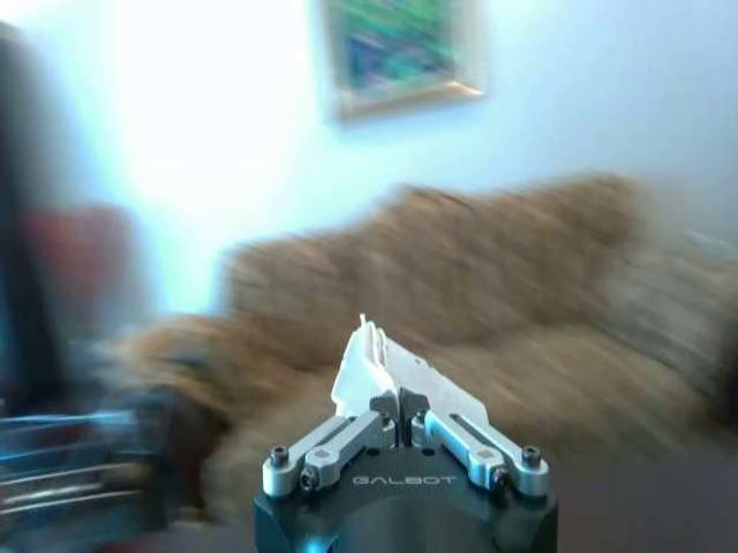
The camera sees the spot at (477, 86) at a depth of 2.01 metres.
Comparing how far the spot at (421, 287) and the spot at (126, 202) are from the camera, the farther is the spot at (126, 202).
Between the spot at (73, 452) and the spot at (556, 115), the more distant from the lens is the spot at (556, 115).
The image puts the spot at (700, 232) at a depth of 2.01 metres.
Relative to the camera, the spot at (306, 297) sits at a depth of 1.87 metres.
